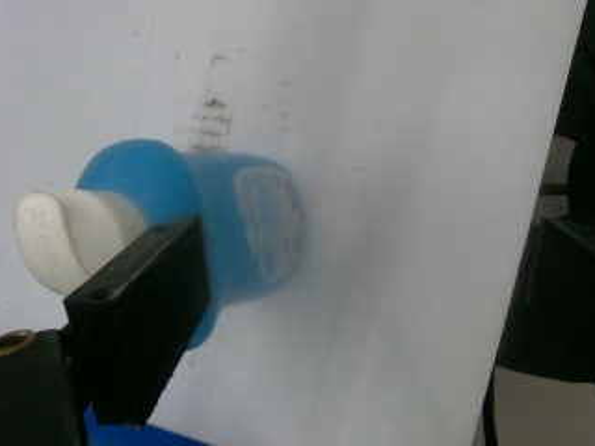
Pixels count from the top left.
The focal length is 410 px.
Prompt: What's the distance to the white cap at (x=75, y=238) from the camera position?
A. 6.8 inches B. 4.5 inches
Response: B.

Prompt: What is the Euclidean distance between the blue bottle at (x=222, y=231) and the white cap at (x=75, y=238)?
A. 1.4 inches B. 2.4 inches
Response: B.

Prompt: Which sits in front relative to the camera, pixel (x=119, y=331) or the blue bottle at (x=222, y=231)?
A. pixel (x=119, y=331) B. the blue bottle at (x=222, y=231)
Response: A.

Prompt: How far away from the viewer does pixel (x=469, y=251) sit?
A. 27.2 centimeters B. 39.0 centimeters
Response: A.

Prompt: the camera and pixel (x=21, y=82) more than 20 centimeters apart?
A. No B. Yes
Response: B.

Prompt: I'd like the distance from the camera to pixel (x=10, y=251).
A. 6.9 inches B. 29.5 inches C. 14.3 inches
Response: C.

